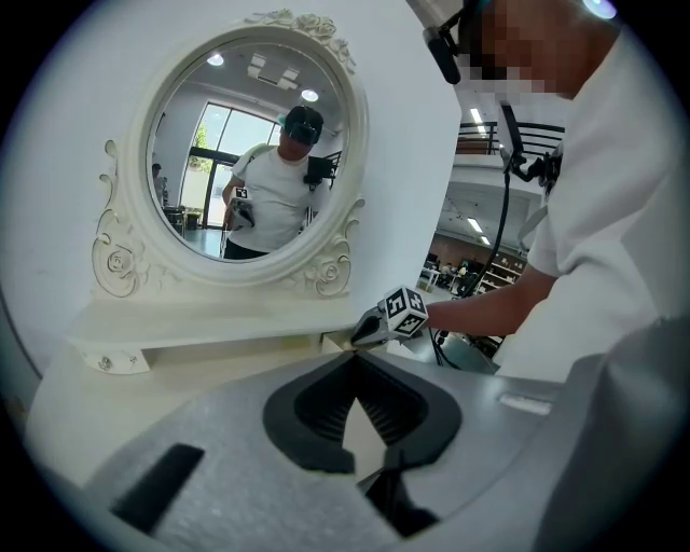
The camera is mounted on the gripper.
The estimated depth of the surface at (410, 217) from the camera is 657 mm.
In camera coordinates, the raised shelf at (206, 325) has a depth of 254 mm.
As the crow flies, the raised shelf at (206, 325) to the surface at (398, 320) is 382 mm.
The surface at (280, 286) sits 402 mm from the camera.
